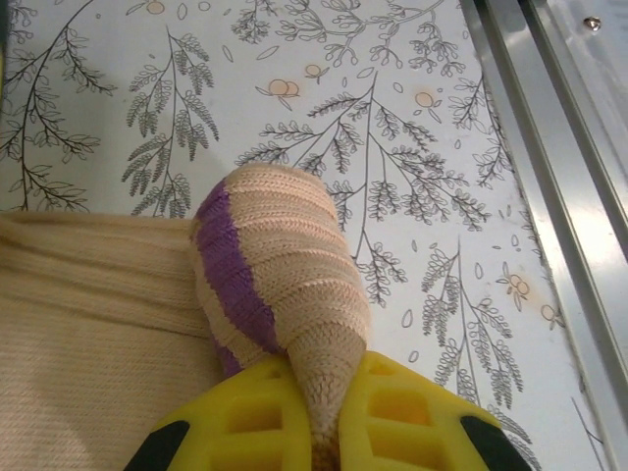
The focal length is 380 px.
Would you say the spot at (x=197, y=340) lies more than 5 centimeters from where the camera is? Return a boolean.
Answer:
True
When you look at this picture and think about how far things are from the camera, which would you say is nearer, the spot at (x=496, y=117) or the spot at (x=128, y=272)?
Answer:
spot at (x=128, y=272)
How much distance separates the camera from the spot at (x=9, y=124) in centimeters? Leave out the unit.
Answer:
14.5
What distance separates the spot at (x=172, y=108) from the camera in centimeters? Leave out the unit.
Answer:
15.9
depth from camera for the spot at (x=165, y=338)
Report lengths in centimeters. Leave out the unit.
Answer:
12.2
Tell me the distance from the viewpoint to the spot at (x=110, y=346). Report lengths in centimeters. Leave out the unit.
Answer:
11.8
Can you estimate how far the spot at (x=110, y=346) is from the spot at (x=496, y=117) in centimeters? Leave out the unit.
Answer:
19.0
